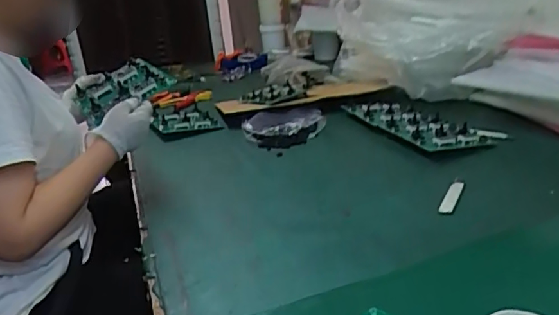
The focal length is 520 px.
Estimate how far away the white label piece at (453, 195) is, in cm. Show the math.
Endpoints: (459, 181), (443, 214)
Actual span ≈ 6.5 cm
Span in the image = sqrt((459 - 443)^2 + (214 - 181)^2) = 37 px
Distance = focal length * actual span / span in the image = 520 * 6.5 / 37 = 91.4 cm
